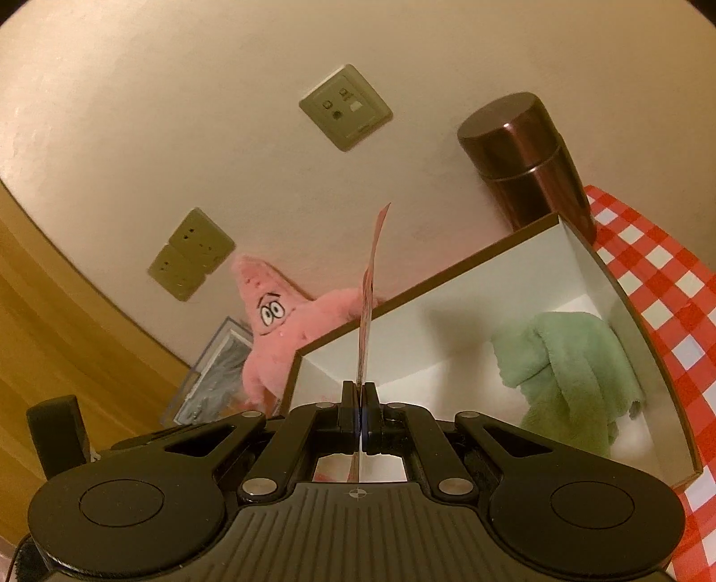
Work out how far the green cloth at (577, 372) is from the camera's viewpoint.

22.7 cm

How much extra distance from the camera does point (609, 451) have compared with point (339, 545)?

14.9 cm

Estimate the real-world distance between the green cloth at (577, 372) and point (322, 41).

44.9 cm

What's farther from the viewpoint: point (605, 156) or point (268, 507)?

Point (605, 156)

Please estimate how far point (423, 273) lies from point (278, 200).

24.3 cm

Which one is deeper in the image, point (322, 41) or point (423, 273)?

Point (423, 273)

